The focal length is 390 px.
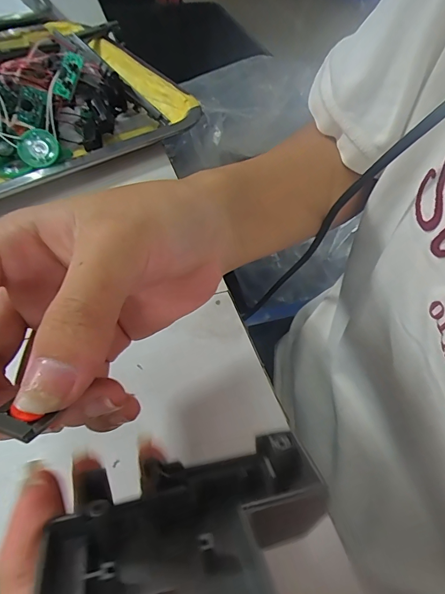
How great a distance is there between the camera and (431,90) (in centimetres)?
20.1

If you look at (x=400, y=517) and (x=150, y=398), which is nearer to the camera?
(x=150, y=398)

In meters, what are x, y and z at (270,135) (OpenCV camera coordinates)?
(0.080, -0.271, 0.647)

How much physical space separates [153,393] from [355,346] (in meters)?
0.158

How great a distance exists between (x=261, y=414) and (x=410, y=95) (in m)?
0.193

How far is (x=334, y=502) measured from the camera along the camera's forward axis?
298mm

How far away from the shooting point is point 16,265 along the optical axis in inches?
5.08

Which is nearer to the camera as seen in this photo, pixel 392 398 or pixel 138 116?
pixel 392 398

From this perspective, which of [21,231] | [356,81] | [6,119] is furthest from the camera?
[6,119]

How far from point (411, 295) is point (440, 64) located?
0.383 feet

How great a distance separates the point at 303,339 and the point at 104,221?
277 millimetres

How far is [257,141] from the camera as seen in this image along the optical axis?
2.053 feet

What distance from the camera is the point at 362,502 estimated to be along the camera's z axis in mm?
282

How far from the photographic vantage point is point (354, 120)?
0.242 metres

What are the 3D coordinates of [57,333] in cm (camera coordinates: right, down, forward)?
(-4.5, 1.0, 10.6)

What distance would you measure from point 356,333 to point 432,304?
8.9 cm

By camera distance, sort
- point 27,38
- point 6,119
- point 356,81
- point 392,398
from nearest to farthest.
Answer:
point 356,81 → point 392,398 → point 6,119 → point 27,38

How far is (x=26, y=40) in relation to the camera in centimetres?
43.0

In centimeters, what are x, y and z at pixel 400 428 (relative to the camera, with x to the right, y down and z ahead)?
(11.6, 8.5, 25.1)

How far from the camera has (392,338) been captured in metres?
0.237

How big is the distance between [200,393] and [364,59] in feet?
0.698

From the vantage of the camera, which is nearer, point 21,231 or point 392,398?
point 21,231

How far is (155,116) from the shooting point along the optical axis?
347 mm
